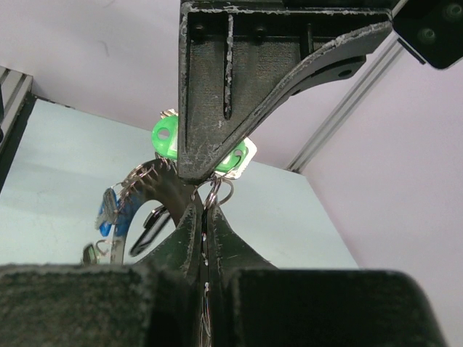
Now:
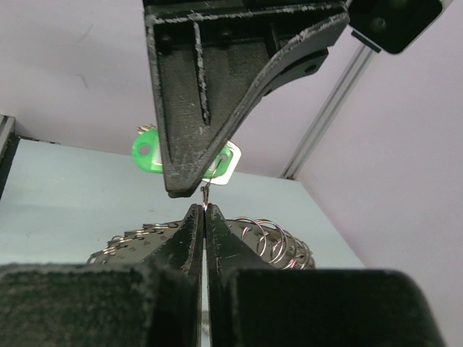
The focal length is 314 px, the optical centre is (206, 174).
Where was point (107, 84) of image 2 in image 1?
[128, 55]
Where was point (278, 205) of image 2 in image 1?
[282, 196]
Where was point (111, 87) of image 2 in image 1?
[132, 58]
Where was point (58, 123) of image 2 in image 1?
[75, 87]
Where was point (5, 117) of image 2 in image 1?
[23, 75]
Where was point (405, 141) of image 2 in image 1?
[416, 150]
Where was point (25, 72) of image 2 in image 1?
[48, 32]
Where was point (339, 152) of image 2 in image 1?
[348, 152]
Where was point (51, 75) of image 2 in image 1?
[74, 39]
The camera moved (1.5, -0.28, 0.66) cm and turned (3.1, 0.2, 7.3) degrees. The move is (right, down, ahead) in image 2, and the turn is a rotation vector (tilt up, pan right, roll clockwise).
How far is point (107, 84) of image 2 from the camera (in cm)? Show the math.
In image 1: (128, 55)
Lens distortion: small
Corrected for the turn = (128, 55) rotated by (-3.1, -0.2, -7.3) degrees = (115, 85)
Disparity in x = 115 - 107 = 8 px, too small to triangulate
Depth ≈ 65.7 cm
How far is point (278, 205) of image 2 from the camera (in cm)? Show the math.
In image 1: (282, 196)
Lens distortion: small
Corrected for the turn = (282, 196) rotated by (-3.1, -0.2, -7.3) degrees = (284, 203)
Disparity in x = 284 - 278 = 6 px, too small to triangulate
Depth ≈ 75.6 cm
